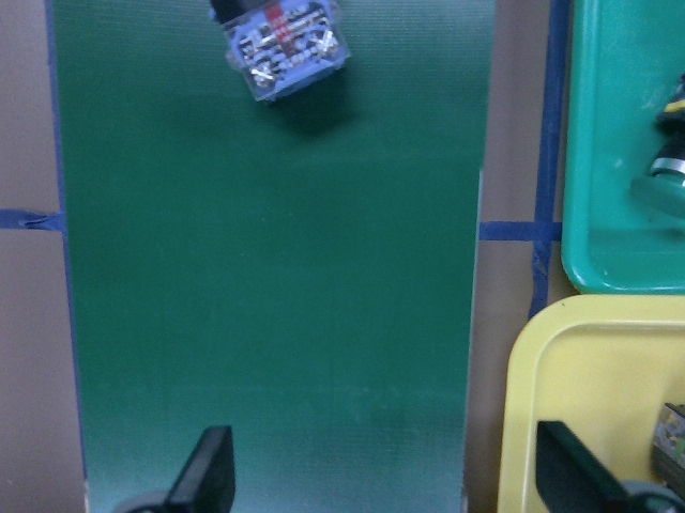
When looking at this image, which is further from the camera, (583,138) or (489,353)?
(489,353)

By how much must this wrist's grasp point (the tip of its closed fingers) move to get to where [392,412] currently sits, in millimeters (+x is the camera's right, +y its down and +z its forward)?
(7, 3, 35)

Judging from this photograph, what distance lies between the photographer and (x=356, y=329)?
0.189m

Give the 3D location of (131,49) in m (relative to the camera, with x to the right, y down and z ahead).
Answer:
(-0.073, -0.071, 0.169)

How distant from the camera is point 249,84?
0.531 ft

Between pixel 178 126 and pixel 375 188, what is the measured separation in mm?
73

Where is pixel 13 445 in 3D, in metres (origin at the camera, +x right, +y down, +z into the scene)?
(-0.178, 0.102, 0.266)

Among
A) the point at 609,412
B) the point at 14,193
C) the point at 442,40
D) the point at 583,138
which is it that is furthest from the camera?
the point at 609,412

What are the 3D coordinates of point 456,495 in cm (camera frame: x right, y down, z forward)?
(4.5, 9.7, 20.1)

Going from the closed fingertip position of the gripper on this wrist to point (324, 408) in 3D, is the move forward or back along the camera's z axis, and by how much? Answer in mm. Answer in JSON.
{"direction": "forward", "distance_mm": 34}

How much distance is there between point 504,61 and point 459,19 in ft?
0.260

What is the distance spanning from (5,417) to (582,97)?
12.88 inches

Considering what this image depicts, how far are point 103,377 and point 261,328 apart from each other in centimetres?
6.3

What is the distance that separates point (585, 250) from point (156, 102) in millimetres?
193

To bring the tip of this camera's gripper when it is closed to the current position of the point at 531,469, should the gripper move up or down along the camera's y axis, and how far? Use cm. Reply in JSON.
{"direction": "down", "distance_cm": 4.9}

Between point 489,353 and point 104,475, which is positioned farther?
point 489,353

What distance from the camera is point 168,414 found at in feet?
0.632

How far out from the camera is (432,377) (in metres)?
0.192

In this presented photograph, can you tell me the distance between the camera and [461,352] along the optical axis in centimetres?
19.0

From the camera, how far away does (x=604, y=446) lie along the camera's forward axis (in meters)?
0.273

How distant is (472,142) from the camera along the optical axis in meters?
0.177

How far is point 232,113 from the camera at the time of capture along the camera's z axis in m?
0.174

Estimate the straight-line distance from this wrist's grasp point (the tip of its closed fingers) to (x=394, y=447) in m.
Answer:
0.042

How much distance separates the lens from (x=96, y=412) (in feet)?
0.627

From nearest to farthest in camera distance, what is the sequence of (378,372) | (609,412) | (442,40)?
(442,40)
(378,372)
(609,412)

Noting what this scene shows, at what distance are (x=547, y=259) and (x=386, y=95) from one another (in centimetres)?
13.4
